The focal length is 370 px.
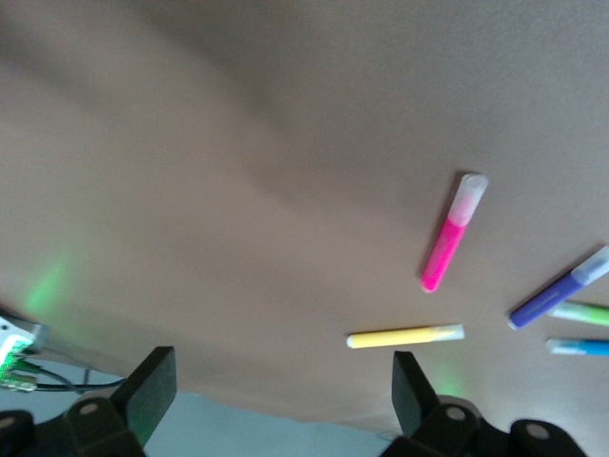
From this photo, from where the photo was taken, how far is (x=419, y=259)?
12.09 inches

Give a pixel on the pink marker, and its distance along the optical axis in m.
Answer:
(447,238), 0.264 m

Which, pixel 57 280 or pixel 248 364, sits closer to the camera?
pixel 57 280

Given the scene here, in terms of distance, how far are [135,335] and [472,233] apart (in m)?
0.448

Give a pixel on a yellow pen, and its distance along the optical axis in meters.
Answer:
[405, 335], 0.413 meters

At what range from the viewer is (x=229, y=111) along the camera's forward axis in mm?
206

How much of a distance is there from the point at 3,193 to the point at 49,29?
16.3 cm

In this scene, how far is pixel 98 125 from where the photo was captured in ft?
0.722

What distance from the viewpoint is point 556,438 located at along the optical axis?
0.303 feet

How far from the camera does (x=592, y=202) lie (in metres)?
0.240

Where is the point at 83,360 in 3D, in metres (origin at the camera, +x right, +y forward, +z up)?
(-0.384, 0.628, -0.219)

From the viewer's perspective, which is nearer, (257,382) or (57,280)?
(57,280)

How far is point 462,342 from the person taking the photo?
1.426 ft

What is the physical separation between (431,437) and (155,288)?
350mm

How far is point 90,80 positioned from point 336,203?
0.163m

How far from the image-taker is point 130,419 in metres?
0.116

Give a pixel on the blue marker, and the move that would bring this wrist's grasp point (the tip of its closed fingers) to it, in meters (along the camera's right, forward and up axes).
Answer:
(580, 347), offset (0.313, 0.239, -0.064)

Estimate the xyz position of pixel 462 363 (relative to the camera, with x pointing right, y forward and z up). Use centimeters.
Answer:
(20.8, 48.8, -17.4)

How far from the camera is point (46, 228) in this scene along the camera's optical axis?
313 mm
